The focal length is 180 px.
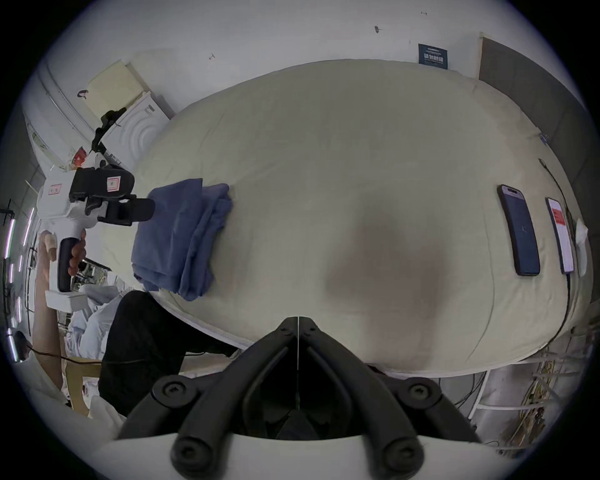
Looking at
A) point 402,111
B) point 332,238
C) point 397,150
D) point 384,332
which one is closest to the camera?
point 384,332

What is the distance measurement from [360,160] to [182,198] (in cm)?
27.5

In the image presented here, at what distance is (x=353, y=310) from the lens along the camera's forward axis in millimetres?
170

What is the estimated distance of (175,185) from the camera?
9.03 inches

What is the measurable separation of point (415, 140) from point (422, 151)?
29 millimetres

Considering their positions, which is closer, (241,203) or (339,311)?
(339,311)

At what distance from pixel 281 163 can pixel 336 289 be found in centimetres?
21.7

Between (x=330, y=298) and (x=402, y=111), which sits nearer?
(x=330, y=298)

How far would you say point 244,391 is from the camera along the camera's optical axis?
43 millimetres

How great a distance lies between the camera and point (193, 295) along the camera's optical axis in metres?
0.216

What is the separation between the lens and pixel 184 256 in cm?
22.0

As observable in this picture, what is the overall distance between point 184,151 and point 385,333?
2.191ft

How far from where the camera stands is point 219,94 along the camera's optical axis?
2.477 feet

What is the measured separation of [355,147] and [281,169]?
12.6cm

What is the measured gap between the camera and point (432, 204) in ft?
0.611

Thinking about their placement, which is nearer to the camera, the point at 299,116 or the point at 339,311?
the point at 339,311

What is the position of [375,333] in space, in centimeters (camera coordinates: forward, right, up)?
(15.5, 7.7, -9.5)

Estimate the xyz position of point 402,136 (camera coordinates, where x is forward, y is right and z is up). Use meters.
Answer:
(0.239, 0.176, 0.179)

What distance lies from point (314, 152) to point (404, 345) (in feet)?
0.970

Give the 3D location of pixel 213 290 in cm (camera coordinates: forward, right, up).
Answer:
(22.2, -12.0, -6.9)

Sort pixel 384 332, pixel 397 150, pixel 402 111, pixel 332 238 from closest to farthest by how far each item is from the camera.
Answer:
pixel 384 332 → pixel 332 238 → pixel 397 150 → pixel 402 111

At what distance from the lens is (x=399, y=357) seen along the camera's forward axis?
0.452 feet

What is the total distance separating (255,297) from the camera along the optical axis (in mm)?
203
